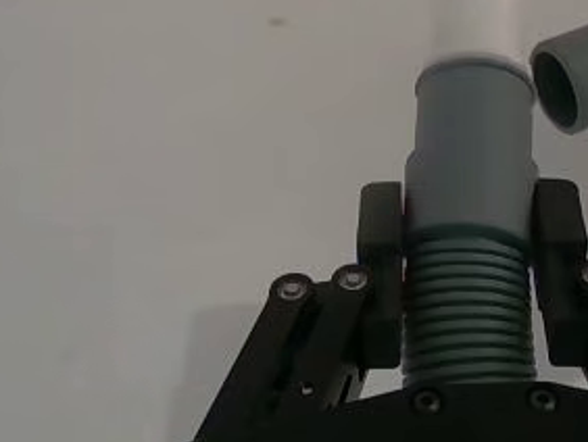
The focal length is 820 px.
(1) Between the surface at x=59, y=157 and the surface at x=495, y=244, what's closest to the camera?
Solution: the surface at x=495, y=244
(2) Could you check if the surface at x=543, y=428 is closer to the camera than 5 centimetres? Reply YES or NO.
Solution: NO
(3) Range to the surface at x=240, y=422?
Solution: roughly 12.6 centimetres
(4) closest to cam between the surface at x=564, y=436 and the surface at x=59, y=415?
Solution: the surface at x=564, y=436
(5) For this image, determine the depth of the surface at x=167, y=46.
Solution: roughly 38.3 centimetres
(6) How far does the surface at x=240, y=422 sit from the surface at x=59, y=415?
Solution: roughly 18.3 centimetres
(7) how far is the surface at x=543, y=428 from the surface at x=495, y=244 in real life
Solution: roughly 5.0 centimetres
